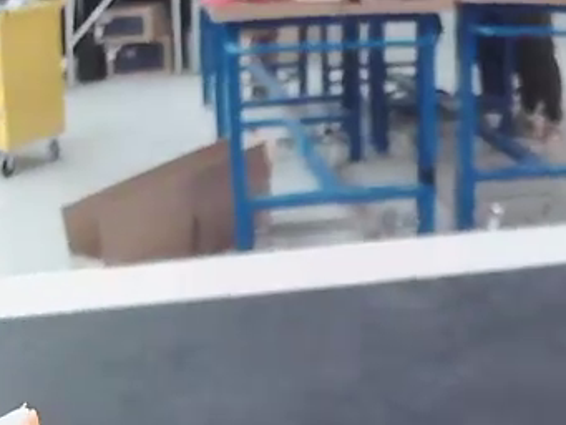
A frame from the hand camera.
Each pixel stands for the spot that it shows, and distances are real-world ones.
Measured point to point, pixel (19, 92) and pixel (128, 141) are 2.5 feet apart.
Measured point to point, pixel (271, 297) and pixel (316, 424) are 0.9 feet apart.
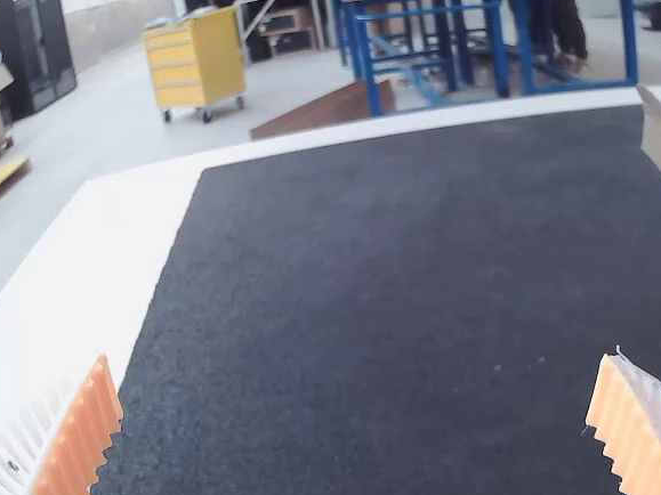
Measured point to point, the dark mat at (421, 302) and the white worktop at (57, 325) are 1.2 feet apart.
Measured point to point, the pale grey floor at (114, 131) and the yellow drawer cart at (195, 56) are 3.8 feet apart.
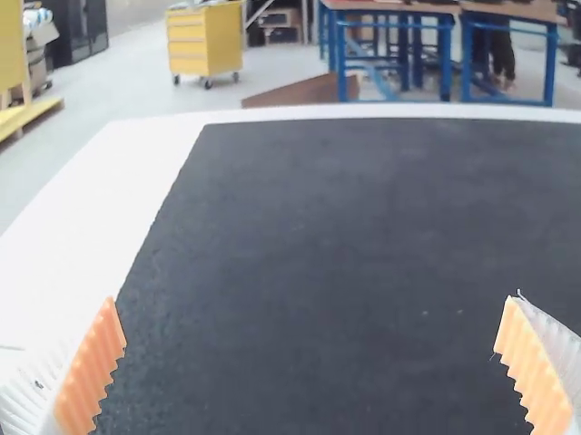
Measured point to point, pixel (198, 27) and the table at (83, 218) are 14.3 feet apart.
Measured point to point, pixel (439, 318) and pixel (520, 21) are 10.2 feet apart.
